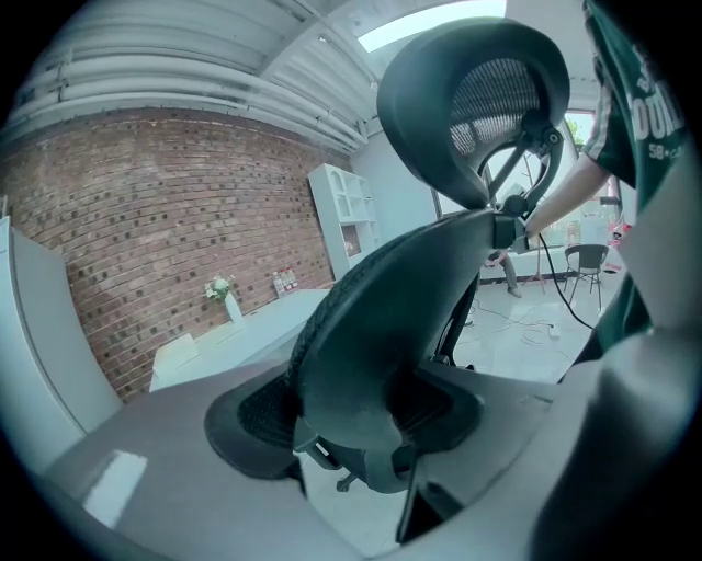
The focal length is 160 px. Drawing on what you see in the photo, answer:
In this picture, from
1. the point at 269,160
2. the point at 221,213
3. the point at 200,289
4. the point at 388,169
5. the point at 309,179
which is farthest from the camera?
the point at 388,169

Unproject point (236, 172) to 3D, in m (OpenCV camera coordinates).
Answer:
(-0.910, -0.877, 1.083)

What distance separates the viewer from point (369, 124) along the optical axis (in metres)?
2.125

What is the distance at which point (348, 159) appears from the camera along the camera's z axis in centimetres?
253.1

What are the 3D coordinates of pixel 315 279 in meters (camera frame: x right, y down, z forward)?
(-0.338, 0.018, 1.769)

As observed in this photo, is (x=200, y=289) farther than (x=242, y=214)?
No

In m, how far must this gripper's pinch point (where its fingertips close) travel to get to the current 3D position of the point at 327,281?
1.826

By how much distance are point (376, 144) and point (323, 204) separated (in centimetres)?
170.9

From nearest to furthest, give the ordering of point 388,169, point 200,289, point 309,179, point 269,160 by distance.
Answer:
point 200,289 → point 269,160 → point 309,179 → point 388,169

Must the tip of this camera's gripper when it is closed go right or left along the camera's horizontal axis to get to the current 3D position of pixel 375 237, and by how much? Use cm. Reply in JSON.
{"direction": "right", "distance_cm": 43.8}

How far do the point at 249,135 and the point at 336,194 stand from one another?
1.060 meters

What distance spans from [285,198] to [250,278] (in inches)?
33.94

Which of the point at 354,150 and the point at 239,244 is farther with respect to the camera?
the point at 354,150

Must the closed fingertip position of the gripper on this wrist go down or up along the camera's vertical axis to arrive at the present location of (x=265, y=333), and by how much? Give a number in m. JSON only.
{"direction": "down", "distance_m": 0.234}

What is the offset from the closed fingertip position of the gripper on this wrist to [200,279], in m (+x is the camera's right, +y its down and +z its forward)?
(-0.979, -0.042, 0.781)

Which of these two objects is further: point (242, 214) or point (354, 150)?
point (354, 150)

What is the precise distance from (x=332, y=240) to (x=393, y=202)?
1422 mm

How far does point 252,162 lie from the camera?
1.197m

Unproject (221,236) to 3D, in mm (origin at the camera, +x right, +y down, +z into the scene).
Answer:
(-908, -306, 1015)

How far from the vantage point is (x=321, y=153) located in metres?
1.981

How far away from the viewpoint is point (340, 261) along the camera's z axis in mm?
1829

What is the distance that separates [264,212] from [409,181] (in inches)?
84.77

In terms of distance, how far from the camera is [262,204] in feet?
4.253

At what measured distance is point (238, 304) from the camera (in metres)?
1.102

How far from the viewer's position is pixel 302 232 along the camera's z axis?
1.655 metres

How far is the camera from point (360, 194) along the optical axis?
6.953ft

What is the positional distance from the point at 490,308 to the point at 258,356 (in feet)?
7.402
